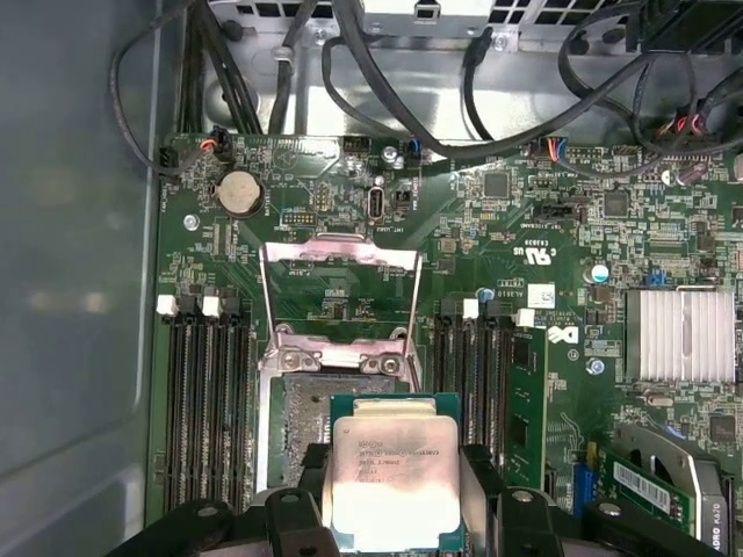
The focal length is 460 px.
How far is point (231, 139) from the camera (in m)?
0.220
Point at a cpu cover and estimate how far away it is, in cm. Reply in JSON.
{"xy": [340, 250], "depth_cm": 21.8}
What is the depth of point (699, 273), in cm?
21.9
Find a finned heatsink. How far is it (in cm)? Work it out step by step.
Pixel: (680, 335)
Opposite edges: (681, 289), (681, 380)
Span in the image = 380 − 289 = 91 px
Actual span ≈ 4.1 cm
Depth = focal length × actual span ÷ span in the image = 460 × 4.1 ÷ 91 = 20.7 cm
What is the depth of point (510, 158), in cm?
22.2
